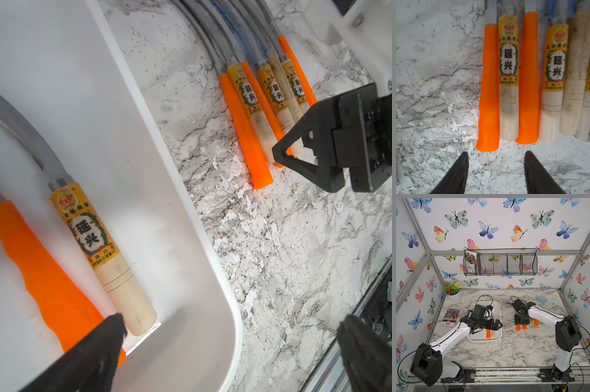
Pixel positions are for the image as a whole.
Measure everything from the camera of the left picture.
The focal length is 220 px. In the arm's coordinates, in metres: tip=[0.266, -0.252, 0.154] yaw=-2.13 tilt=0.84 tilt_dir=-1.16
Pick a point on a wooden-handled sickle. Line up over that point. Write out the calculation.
Wooden-handled sickle: at (100, 247)
Spot straight below the gripper: (150, 280)
Error right in the picture ≈ -0.045 m
Error up in the picture ≈ 0.029 m
Picture right, in the arm's axes = (cos(yaw), sin(yaw)) = (cos(-2.13), sin(-2.13)) = (-0.531, -0.848)
Picture up, in the arm's axes = (-sin(yaw), cos(yaw)) = (0.848, -0.531)
Move = error right × picture right + error up × picture up = -0.045 × (-0.531, -0.848) + 0.029 × (0.848, -0.531) = (0.048, 0.023) m
Target = tip + move = (0.266, -0.252) + (0.048, 0.023) = (0.314, -0.229) m
Length of the move = √(0.048² + 0.023²) = 0.053 m
Lined up to begin with (within 0.02 m)? 0.053 ≥ 0.02, so no
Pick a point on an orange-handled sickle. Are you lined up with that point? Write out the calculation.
Orange-handled sickle: at (47, 271)
Spot straight below the gripper: (150, 280)
Error right in the picture ≈ -0.078 m
Error up in the picture ≈ 0.014 m
Picture right, in the arm's axes = (cos(yaw), sin(yaw)) = (cos(-2.13), sin(-2.13)) = (-0.531, -0.848)
Picture up, in the arm's axes = (-sin(yaw), cos(yaw)) = (0.848, -0.531)
Move = error right × picture right + error up × picture up = -0.078 × (-0.531, -0.848) + 0.014 × (0.848, -0.531) = (0.053, 0.059) m
Target = tip + move = (0.266, -0.252) + (0.053, 0.059) = (0.319, -0.193) m
Length of the move = √(0.053² + 0.059²) = 0.079 m
Lined up (within 0.02 m)? 0.079 ≥ 0.02, so no
